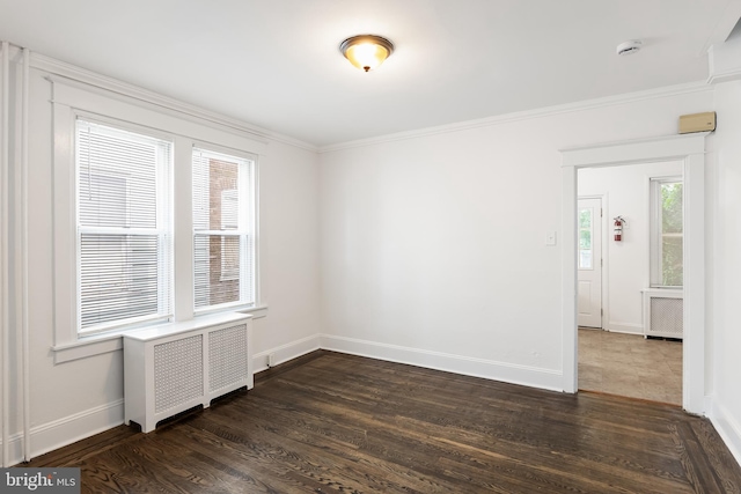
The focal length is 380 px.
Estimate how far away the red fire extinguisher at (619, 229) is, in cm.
594.5
